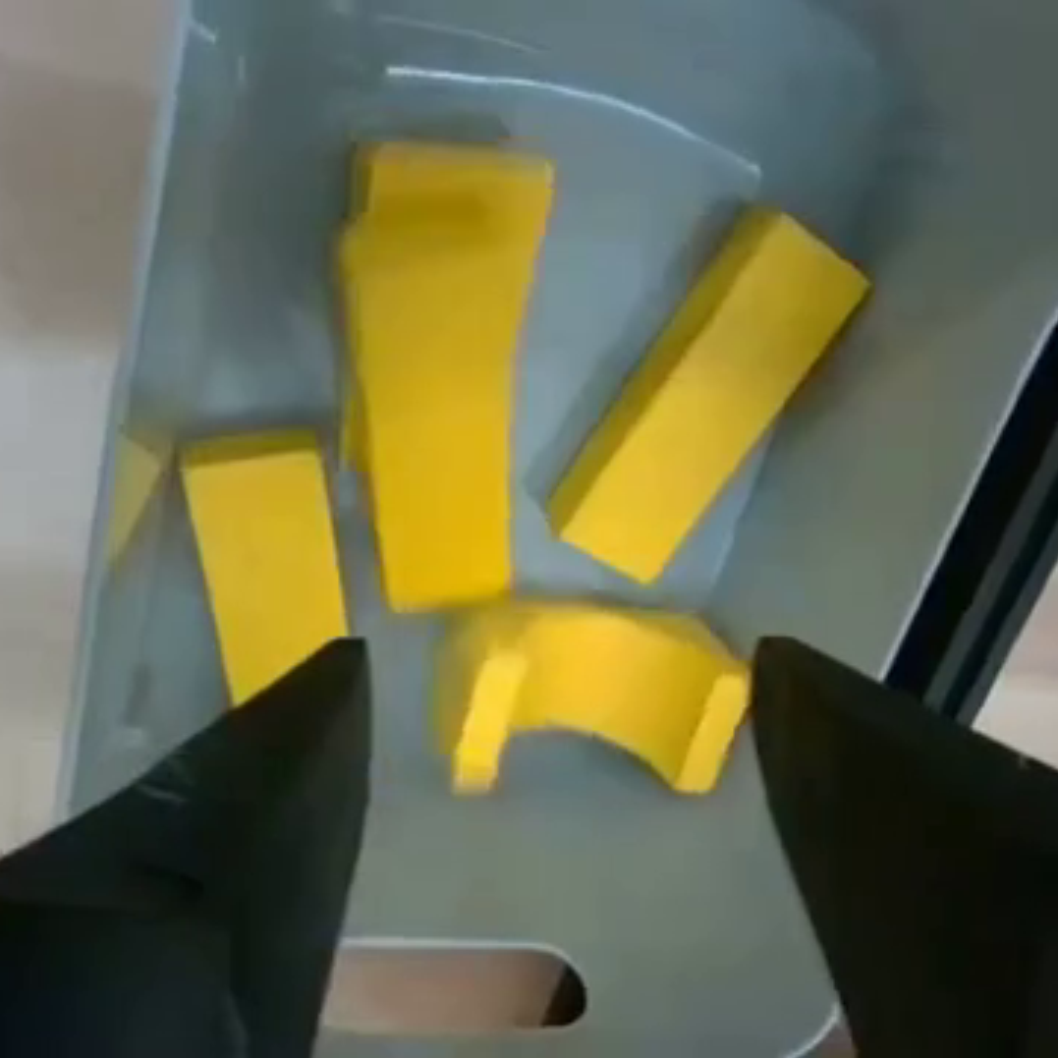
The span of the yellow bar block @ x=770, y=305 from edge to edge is 29 mm.
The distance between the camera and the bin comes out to 168 mm.
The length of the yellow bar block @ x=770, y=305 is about 76 mm.
